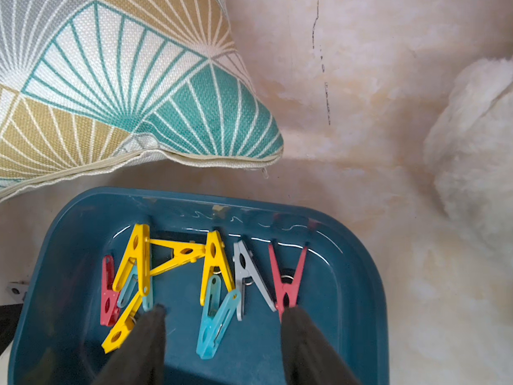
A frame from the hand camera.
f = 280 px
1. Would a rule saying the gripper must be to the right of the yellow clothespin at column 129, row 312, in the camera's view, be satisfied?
Yes.
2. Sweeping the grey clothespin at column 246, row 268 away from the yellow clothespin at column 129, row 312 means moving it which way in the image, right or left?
Right.
